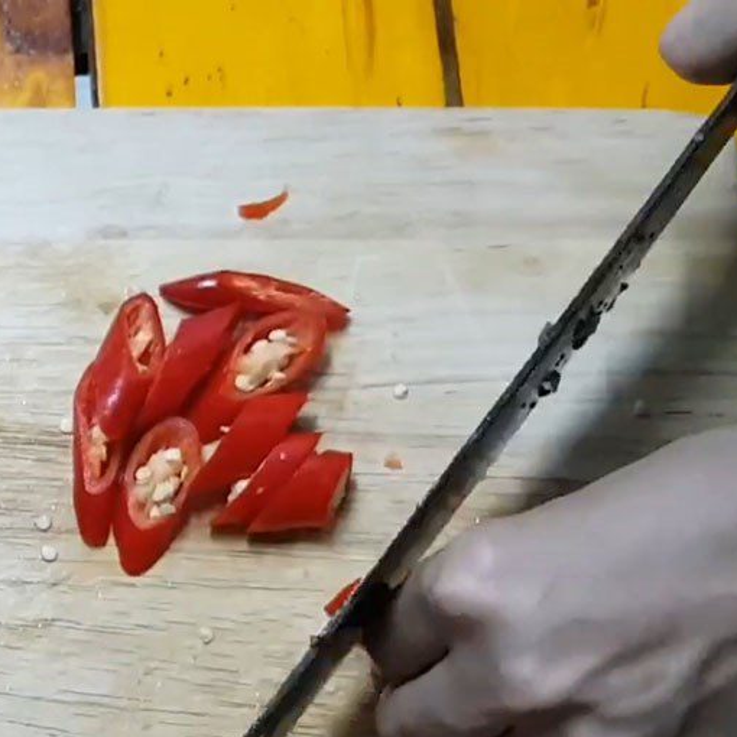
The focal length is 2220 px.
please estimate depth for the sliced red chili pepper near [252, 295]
55.2 cm
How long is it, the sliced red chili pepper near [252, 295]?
4.7 cm
